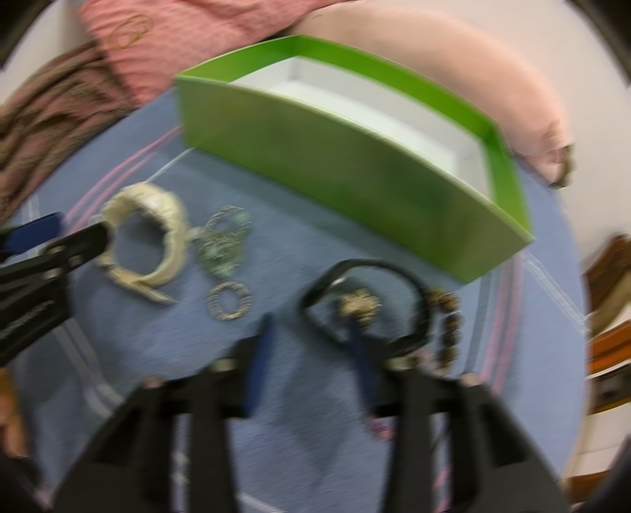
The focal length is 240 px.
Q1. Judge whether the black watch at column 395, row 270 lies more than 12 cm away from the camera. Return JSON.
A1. {"value": true}

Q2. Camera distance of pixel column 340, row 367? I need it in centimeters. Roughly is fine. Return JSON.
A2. {"value_cm": 13}

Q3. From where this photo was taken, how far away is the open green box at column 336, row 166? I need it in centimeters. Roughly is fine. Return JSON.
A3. {"value_cm": 14}

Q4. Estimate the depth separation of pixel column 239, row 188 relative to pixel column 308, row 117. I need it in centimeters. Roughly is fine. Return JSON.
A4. {"value_cm": 5}

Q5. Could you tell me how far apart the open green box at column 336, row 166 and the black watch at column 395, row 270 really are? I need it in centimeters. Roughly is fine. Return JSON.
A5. {"value_cm": 8}

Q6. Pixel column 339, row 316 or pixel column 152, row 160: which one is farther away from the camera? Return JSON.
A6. {"value": "pixel column 152, row 160"}

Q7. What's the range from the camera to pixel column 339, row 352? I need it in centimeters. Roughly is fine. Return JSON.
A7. {"value_cm": 13}

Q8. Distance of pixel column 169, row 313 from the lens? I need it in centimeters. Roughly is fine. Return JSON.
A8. {"value_cm": 12}

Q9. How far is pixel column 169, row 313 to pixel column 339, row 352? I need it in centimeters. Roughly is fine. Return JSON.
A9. {"value_cm": 10}

